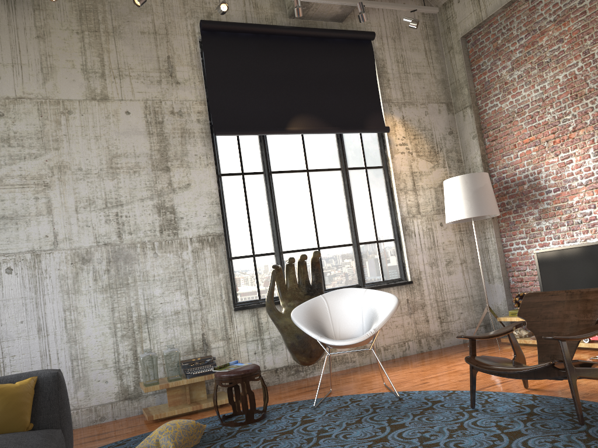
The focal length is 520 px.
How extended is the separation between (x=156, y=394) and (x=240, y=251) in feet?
6.20

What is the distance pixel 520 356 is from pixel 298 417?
194 centimetres

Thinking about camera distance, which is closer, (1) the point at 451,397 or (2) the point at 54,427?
(2) the point at 54,427

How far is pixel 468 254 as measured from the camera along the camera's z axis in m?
7.51

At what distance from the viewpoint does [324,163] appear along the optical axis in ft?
22.7

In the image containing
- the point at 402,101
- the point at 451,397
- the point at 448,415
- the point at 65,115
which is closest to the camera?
the point at 448,415

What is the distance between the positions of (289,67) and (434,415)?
15.5 feet

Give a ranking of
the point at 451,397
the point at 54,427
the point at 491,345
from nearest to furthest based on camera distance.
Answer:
the point at 54,427
the point at 451,397
the point at 491,345

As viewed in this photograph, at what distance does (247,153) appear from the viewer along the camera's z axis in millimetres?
6532

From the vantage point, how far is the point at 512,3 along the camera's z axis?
6698 mm

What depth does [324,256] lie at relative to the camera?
22.1 ft

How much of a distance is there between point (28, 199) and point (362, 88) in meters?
4.43

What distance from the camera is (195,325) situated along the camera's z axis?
5900 mm

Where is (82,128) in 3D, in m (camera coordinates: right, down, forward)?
(-2.39, -1.24, 5.72)

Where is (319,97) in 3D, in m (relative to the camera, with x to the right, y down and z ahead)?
(0.28, -1.91, 6.90)

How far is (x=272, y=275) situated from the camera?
5664 millimetres

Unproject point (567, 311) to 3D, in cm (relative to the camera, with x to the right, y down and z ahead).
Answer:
(211, 55, 407)

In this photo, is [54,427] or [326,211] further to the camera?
[326,211]

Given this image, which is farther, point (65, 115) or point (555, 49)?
point (555, 49)

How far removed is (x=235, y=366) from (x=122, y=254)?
196 cm

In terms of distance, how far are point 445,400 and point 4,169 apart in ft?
16.0

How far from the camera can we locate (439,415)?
3947 millimetres

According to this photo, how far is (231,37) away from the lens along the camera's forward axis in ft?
21.4
